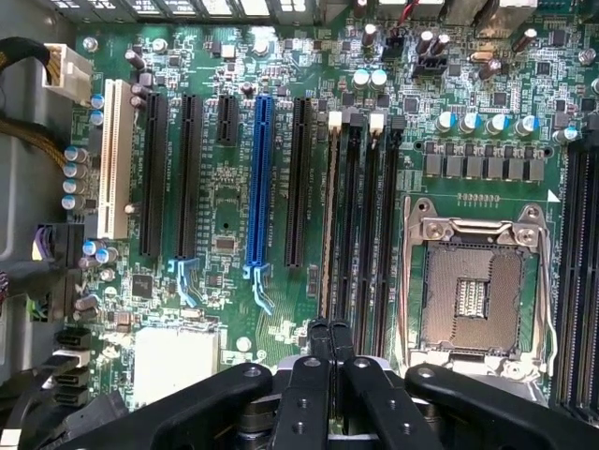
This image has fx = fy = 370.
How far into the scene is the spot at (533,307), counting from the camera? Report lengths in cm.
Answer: 19.2 cm
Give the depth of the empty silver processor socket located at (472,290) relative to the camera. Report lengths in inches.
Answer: 7.6 in
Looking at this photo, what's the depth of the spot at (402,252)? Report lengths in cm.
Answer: 19.6 cm
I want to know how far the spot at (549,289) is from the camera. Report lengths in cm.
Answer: 19.1 cm
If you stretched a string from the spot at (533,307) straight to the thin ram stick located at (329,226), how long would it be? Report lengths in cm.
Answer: 11.5 cm
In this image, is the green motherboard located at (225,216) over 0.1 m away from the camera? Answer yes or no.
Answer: yes
